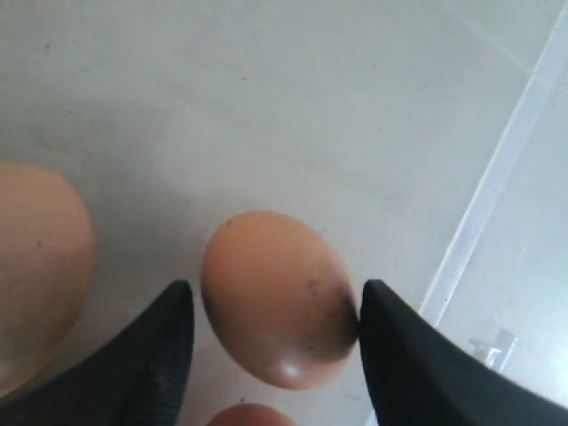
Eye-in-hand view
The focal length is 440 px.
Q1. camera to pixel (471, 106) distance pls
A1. Approximately 0.181 metres

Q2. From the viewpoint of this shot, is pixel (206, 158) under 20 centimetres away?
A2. Yes

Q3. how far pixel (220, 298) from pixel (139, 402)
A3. Approximately 0.044 metres

